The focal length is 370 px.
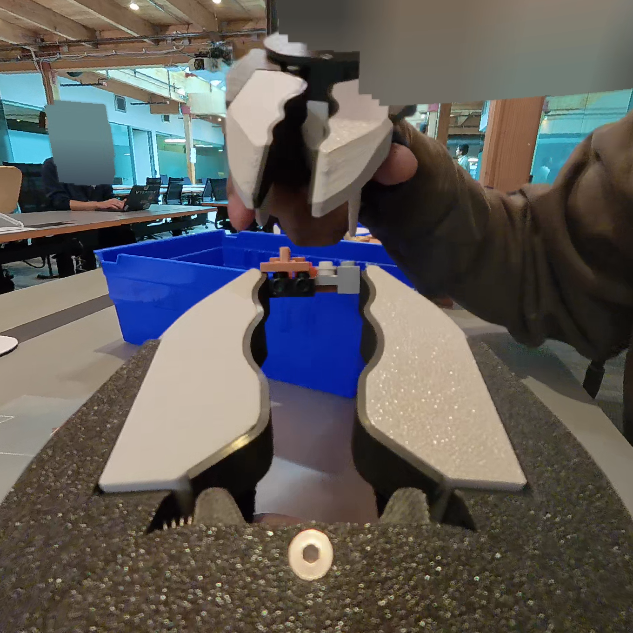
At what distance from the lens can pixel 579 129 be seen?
467.2 cm

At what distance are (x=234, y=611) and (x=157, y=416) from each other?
39 mm

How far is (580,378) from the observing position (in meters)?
1.083

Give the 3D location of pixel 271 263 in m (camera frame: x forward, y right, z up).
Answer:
(0.125, -0.015, 0.018)

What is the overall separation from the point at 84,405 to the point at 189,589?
45mm

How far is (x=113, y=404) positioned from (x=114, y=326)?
43.7 centimetres

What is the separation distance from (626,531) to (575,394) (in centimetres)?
34.5

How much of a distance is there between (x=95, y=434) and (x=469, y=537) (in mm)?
66

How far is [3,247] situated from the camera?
1.711 meters

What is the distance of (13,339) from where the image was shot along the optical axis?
1.320ft

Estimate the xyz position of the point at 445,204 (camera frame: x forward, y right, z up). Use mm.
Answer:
(290, 100, 88)

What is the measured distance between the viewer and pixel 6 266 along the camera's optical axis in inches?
158.67

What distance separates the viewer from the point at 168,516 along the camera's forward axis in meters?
0.064

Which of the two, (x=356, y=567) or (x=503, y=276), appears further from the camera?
(x=503, y=276)

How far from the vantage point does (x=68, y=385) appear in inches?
12.93

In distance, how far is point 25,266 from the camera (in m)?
4.008

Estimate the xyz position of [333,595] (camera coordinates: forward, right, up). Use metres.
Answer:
(0.048, 0.002, -0.034)

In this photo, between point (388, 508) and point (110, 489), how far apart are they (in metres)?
0.045

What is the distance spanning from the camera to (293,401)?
31.8cm
